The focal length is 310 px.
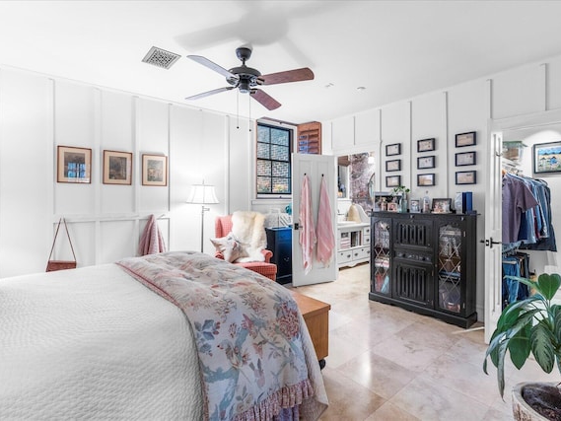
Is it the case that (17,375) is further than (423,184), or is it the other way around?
(423,184)

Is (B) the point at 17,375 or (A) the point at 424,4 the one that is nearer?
(B) the point at 17,375

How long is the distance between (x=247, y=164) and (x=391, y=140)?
2.19 meters

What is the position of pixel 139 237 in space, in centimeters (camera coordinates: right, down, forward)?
(-178, 34, 392)

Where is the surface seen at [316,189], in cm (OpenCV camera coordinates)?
(57, -32, 469)

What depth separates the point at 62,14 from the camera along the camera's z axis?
2.26 metres

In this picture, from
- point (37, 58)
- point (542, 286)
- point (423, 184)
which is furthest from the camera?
point (423, 184)

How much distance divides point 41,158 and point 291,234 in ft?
10.4

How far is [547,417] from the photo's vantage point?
1239 millimetres

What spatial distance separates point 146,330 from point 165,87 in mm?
3125

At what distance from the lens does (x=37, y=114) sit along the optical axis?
3.27 metres

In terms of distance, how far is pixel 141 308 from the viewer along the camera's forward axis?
1.42m

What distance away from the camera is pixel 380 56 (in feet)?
9.25

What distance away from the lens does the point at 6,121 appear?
3.12m

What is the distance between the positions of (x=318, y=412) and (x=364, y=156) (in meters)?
5.18

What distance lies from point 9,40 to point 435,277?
4578mm

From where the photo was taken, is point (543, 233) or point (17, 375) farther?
point (543, 233)

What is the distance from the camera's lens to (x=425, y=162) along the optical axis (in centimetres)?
373

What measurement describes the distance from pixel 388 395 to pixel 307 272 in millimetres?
2534

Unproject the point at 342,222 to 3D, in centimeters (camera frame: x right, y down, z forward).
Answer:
(119, 22, 577)

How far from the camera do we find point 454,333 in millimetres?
2955

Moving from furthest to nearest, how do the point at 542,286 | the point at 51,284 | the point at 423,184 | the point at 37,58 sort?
the point at 423,184
the point at 37,58
the point at 51,284
the point at 542,286

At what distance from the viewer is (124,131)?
3.79m
